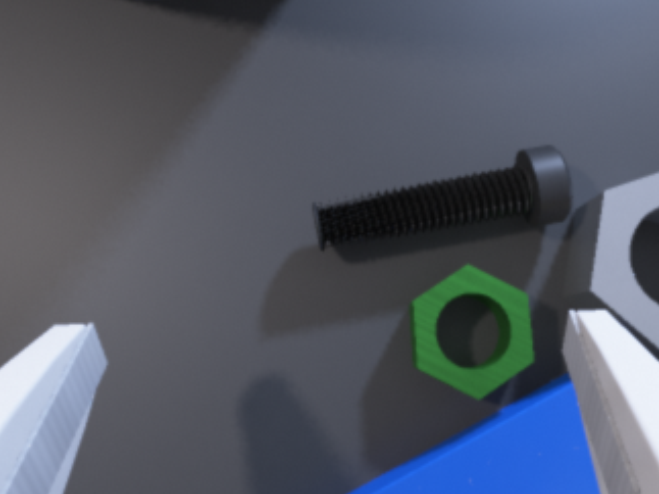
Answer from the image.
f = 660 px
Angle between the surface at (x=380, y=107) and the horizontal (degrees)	0 deg
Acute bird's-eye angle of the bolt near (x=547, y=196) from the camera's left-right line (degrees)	10 deg
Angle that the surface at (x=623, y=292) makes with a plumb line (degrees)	90 deg
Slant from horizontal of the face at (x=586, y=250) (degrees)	89 deg
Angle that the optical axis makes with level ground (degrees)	81 deg
